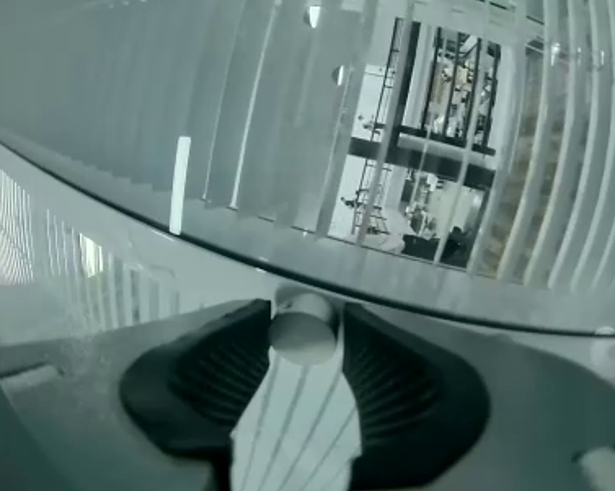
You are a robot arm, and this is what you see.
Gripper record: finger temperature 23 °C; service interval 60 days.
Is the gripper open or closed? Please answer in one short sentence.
The gripper is partly closed, with a round-ended object between its fingers.
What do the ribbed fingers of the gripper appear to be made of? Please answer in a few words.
Rubber or flexible plastic
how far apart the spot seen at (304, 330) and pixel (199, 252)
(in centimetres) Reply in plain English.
It's about 6.6 centimetres.
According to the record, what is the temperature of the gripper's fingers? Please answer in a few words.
23 °C
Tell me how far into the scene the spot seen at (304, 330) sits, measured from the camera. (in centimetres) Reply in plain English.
The depth is 12.1 centimetres.
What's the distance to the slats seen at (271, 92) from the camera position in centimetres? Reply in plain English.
11.9 centimetres or so.
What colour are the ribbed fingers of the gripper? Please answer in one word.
Black
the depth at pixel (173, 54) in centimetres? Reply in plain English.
About 11.8 centimetres.
